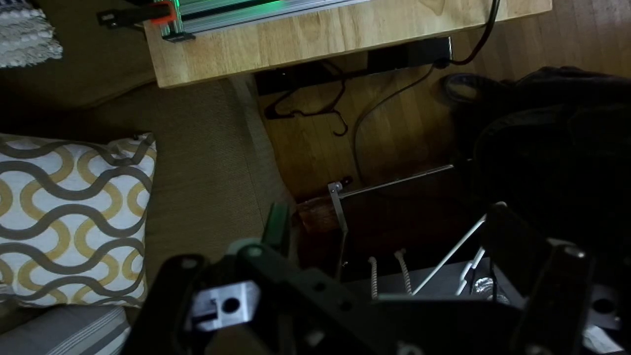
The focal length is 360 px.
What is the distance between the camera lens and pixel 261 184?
99.8 cm

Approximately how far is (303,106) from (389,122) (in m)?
0.315

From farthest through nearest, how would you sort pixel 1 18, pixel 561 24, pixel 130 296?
pixel 561 24 → pixel 130 296 → pixel 1 18

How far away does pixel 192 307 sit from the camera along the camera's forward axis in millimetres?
91

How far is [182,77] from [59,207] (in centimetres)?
41.7

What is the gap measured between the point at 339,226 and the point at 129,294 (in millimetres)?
719

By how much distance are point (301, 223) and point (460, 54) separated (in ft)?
2.697

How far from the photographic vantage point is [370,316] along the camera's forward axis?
80mm

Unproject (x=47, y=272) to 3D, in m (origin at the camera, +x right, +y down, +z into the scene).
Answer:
(-0.582, 0.201, 0.779)

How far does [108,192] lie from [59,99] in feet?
0.971

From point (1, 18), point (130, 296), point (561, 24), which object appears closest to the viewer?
point (1, 18)

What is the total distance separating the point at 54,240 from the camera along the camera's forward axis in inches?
30.37

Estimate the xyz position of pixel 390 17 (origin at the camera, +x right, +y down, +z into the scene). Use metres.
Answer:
(0.115, -0.255, 0.572)

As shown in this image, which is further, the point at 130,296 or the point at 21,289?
the point at 130,296

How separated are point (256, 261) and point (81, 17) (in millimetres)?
992

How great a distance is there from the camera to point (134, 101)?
888 millimetres

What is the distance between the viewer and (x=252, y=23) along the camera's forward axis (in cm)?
58.9

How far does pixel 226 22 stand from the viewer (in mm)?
567

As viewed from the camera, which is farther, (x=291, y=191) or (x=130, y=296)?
(x=291, y=191)

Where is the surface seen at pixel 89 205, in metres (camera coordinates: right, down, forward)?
(-0.501, 0.059, 0.794)

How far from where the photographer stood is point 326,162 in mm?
1346

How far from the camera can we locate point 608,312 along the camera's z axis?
11.3 centimetres

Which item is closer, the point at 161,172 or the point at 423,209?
the point at 161,172
